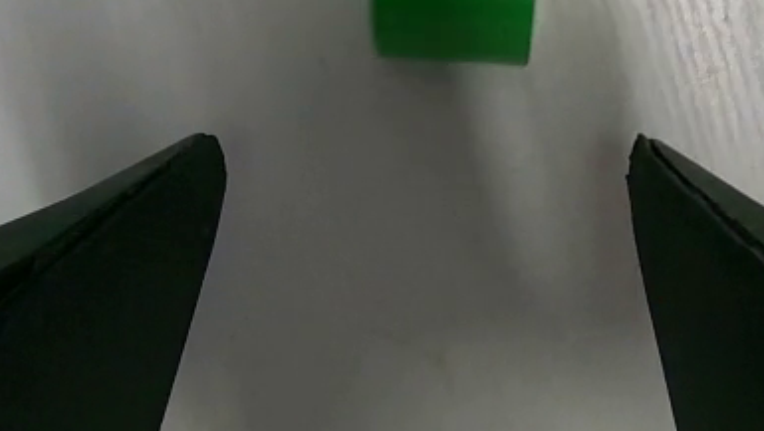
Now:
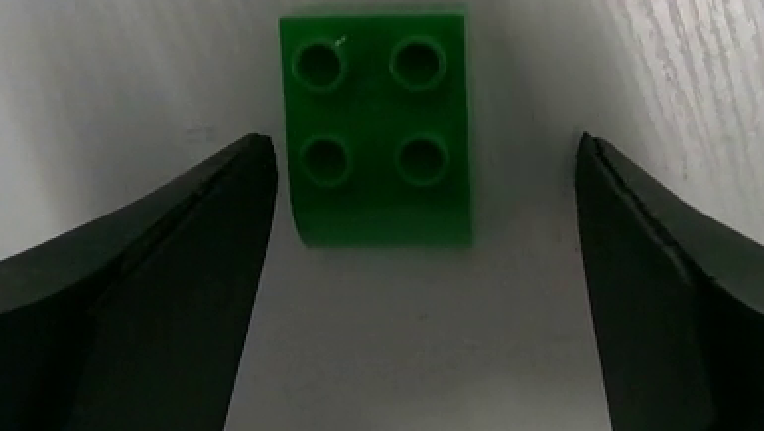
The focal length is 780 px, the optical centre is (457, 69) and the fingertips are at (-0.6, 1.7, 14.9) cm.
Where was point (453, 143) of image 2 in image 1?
out of view
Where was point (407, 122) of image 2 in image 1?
out of view
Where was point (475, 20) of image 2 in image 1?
out of view
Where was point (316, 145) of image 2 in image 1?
out of view
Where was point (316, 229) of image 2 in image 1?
[392, 20]
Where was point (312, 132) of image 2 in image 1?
out of view
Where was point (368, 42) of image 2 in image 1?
out of view
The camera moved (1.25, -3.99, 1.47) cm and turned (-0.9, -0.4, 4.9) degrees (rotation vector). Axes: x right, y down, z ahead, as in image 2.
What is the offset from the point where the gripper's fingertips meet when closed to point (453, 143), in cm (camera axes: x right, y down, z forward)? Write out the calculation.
Same point in image 1: out of view, so can't triangulate
Depth ≈ 13.2 cm
Right of the camera = (x − centre x) × depth ÷ focal length = (453 − 457) × 13.2 ÷ 780 = -0.1 cm
Down from the camera = (y − centre y) × depth ÷ focal length = (143 − 69) × 13.2 ÷ 780 = 1.3 cm
Offset = (right, down, depth) − fingertips = (-0.1, 1.3, 13.2) − (-0.6, 1.7, 14.9) = (0.5, -0.4, -1.7) cm
If I closed now, would that point be between the fingertips? maybe
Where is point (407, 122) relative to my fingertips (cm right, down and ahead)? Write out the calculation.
Same point in image 1: out of view, so can't triangulate
Depth ≈ 13.1 cm
Right of the camera = (x − centre x) × depth ÷ focal length = (407 − 457) × 13.1 ÷ 780 = -0.8 cm
Down from the camera = (y − centre y) × depth ÷ focal length = (122 − 69) × 13.1 ÷ 780 = 0.9 cm
Offset = (right, down, depth) − fingertips = (-0.8, 0.9, 13.1) − (-0.6, 1.7, 14.9) = (-0.2, -0.8, -1.8) cm
If I closed now, would that point be between the fingertips? no
